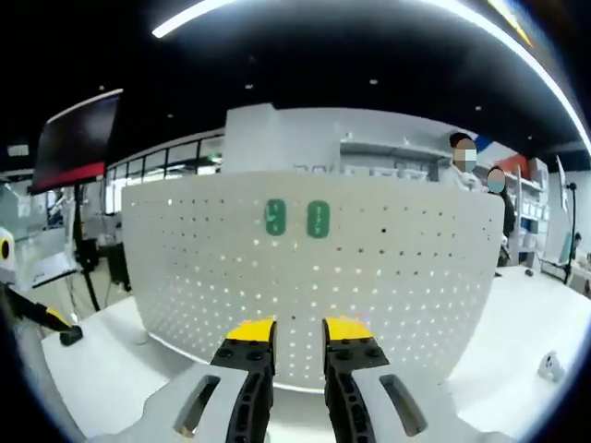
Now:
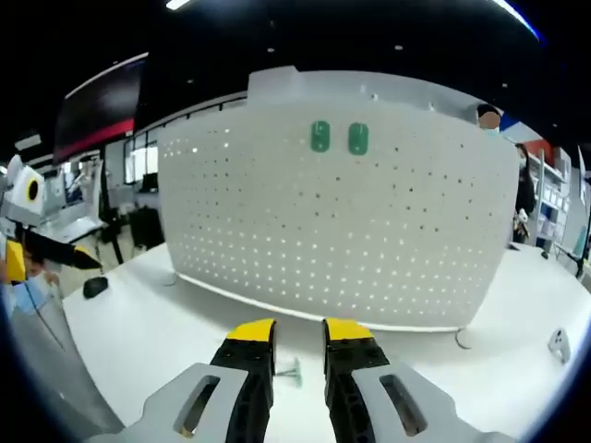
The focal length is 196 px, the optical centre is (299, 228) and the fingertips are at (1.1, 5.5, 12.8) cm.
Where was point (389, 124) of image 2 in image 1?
[352, 196]
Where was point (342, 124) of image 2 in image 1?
[300, 202]
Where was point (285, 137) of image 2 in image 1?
[241, 216]
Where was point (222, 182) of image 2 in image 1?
[185, 250]
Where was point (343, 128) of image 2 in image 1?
[301, 207]
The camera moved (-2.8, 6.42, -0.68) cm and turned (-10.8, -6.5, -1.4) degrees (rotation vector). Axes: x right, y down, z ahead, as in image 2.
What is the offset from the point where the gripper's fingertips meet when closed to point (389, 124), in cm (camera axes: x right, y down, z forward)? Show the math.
Match in image 1: (352, 196)
Lens distortion: too large to triangulate
Estimated depth ~ 21.1 cm
Right of the camera ~ 11.8 cm
Down from the camera ~ -13.7 cm
Offset = (right, down, depth) - fingertips = (11.8, -13.7, 21.1) - (1.1, 5.5, 12.8) = (10.7, -19.2, 8.3) cm
Between the fingers? no
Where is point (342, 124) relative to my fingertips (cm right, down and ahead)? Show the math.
Match in image 1: (300, 202)
Lens distortion: too large to triangulate
Estimated depth ~ 22.9 cm
Right of the camera ~ 5.7 cm
Down from the camera ~ -13.8 cm
Offset = (right, down, depth) - fingertips = (5.7, -13.8, 22.9) - (1.1, 5.5, 12.8) = (4.6, -19.3, 10.1) cm
Between the fingers? no
